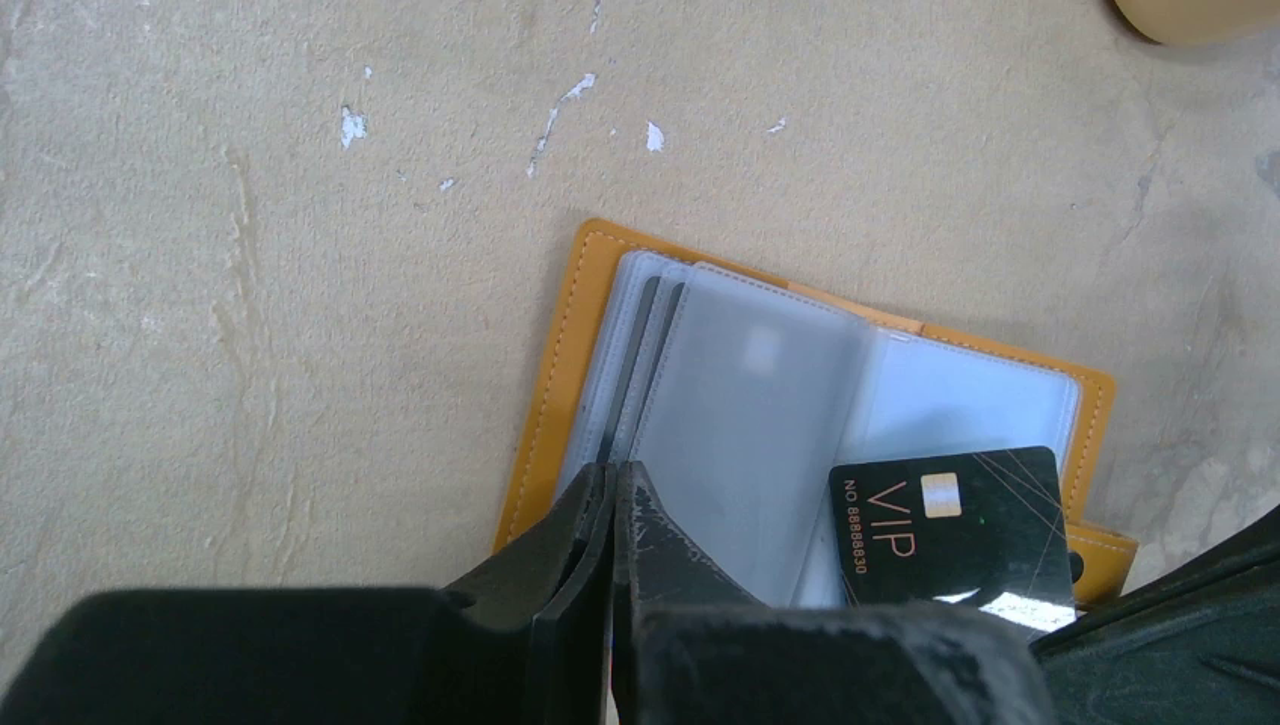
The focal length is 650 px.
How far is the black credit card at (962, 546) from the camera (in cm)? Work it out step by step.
Actual span ~ 5.5 cm
Edges: (839, 558), (1066, 536)
Span in the image = sqrt((1066 - 839)**2 + (558 - 536)**2) = 228 px
Distance = focal length * actual span / span in the image = 650 * 5.5 / 228 = 15.7 cm
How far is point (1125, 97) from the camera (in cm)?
22.5
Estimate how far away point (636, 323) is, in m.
0.156
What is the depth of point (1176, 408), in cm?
24.3
